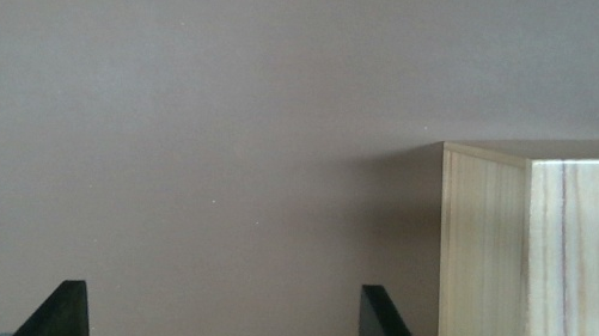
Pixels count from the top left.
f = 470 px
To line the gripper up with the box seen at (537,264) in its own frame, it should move 265 mm to the right and 74 mm down.
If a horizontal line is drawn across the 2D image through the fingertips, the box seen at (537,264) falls above it.
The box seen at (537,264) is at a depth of 412 mm.
